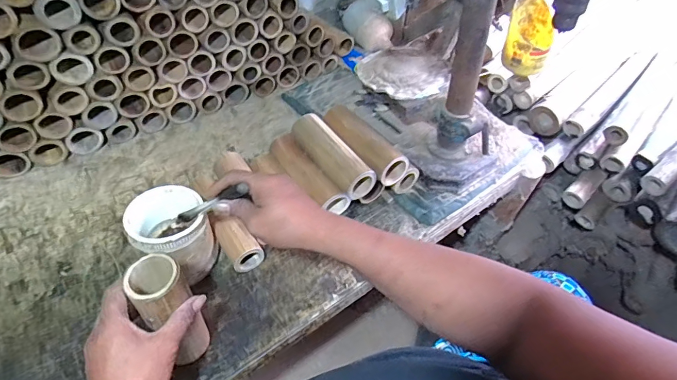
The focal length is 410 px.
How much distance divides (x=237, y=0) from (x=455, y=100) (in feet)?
1.447

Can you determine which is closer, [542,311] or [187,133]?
[542,311]

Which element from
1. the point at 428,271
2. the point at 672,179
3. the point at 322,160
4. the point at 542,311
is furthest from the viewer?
the point at 672,179

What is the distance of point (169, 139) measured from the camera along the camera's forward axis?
0.845m

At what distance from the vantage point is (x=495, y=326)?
0.367 meters

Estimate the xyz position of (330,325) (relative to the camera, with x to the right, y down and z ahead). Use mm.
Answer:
(-16, 354, 1118)

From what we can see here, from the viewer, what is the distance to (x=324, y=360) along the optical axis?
109.1 cm

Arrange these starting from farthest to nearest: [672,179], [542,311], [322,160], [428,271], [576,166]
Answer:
[576,166], [672,179], [322,160], [428,271], [542,311]

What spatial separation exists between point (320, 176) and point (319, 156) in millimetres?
35

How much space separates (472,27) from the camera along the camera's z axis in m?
0.573

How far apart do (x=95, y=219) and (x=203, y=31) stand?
1.235ft

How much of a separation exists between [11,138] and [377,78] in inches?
24.30

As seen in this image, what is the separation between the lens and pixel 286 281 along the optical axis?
2.095 ft

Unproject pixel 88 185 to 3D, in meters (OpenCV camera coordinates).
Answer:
(-0.429, -0.011, 0.759)

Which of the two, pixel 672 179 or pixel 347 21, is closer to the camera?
pixel 672 179

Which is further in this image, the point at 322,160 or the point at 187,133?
the point at 187,133

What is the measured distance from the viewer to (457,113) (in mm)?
681

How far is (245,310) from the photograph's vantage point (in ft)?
2.004

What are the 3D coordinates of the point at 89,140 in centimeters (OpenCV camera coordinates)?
(-46.5, -9.6, 81.9)

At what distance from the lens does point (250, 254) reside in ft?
2.067

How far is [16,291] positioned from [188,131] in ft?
1.243

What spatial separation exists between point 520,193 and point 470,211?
5.83 inches

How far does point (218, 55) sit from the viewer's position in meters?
0.823
